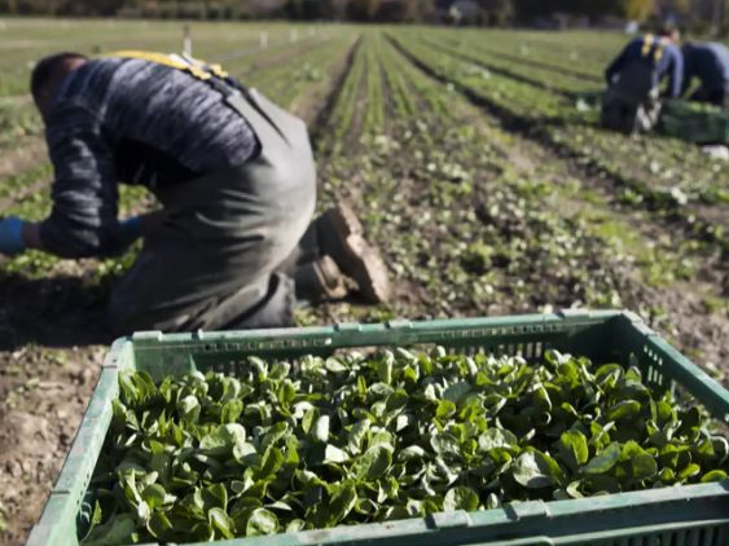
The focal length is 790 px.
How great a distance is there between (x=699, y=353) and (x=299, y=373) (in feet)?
10.9

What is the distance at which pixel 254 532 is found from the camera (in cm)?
182

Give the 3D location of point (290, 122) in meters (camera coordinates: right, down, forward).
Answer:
(-0.44, -0.91, 4.86)

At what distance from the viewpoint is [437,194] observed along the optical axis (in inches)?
343

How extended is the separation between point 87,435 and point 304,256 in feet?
11.6

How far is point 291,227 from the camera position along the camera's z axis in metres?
4.74

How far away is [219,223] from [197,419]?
219 cm

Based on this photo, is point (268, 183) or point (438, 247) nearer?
point (268, 183)

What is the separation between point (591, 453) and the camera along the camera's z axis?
2125 mm

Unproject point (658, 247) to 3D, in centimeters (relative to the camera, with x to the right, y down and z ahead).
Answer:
(275, -24, 724)

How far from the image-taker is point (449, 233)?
291 inches

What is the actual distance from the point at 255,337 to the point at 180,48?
38.8m

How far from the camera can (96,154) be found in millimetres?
4206

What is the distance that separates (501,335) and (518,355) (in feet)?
0.67

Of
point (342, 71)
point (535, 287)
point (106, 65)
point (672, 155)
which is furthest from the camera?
point (342, 71)

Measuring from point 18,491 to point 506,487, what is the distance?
251 centimetres

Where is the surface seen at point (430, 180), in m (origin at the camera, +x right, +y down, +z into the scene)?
(0.79, -1.10, 9.44)

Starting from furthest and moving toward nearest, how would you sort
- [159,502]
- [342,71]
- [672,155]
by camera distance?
[342,71] > [672,155] > [159,502]

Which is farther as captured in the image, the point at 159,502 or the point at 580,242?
the point at 580,242

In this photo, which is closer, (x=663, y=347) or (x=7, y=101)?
(x=663, y=347)

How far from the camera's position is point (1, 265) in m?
6.25

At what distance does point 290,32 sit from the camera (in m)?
56.3

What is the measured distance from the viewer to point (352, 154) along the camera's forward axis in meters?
11.1
